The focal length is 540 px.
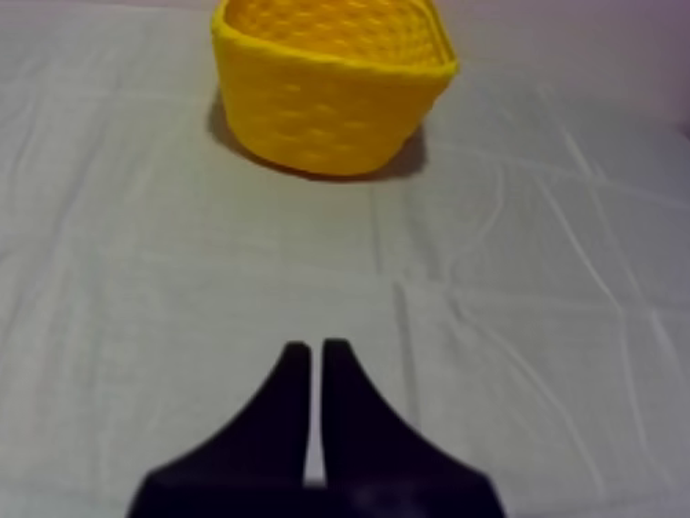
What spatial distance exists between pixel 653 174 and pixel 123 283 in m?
0.589

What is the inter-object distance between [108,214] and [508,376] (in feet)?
0.942

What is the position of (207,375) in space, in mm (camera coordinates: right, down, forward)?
(-75, 63, 281)

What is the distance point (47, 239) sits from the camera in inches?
12.35

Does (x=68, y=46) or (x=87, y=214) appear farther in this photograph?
(x=68, y=46)

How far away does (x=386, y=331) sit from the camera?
329 mm

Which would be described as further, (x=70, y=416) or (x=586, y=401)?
(x=586, y=401)

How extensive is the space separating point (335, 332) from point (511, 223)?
0.641ft

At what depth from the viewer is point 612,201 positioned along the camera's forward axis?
1.641 ft

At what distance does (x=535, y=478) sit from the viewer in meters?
0.281

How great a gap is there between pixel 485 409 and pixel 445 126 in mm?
303

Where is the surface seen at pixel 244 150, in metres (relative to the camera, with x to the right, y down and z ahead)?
(-0.080, -0.086, 0.415)

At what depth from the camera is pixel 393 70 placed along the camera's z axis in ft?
1.085

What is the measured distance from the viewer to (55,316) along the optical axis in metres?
0.279

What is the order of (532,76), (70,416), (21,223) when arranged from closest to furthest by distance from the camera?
(70,416) < (21,223) < (532,76)

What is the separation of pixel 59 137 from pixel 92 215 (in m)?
0.101

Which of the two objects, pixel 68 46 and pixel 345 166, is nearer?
pixel 345 166

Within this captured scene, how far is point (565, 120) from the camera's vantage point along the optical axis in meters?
0.596

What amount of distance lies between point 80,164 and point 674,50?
0.754m

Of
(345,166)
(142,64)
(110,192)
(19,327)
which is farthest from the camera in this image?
(142,64)

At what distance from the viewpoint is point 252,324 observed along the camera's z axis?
0.310 m

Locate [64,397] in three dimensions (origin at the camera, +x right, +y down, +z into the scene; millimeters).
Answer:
(-149, 73, 249)

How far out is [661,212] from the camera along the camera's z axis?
20.37 inches
